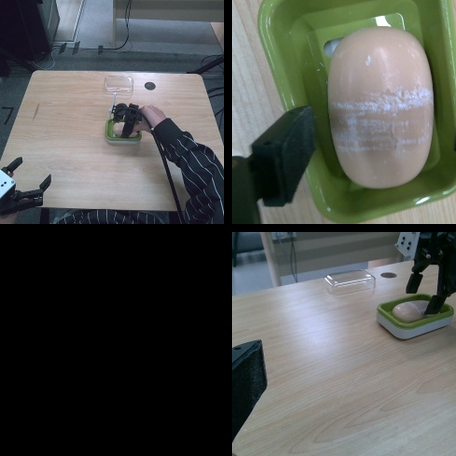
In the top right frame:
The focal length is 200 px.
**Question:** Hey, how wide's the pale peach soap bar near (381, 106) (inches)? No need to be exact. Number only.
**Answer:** 2

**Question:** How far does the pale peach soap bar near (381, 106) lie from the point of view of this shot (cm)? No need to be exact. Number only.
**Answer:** 9

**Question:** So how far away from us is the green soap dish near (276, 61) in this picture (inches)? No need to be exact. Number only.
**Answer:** 4

